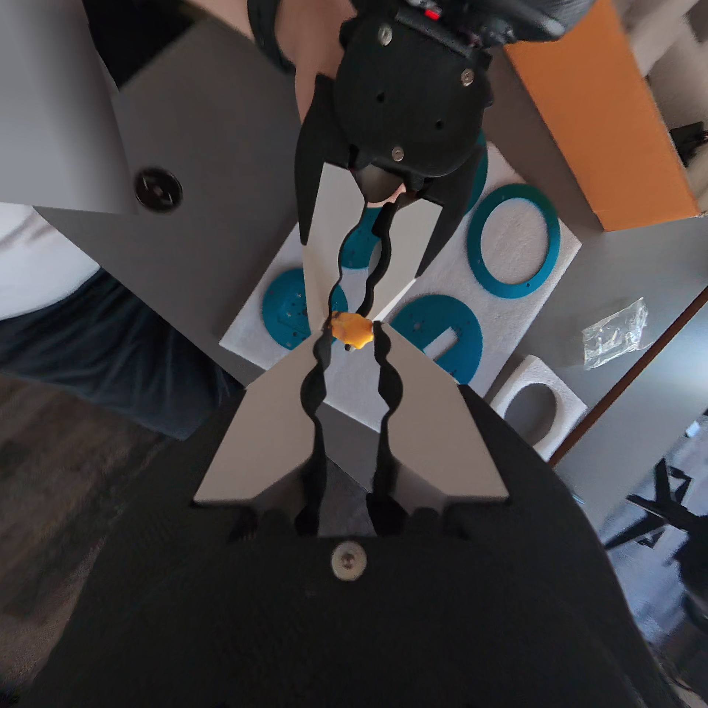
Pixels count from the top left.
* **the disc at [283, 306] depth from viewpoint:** 11in.
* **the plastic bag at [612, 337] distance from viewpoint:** 15in.
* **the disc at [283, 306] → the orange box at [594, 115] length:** 13in.
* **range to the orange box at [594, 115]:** 11in.
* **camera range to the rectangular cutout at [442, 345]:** 13in.
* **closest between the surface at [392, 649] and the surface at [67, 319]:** The surface at [392, 649].
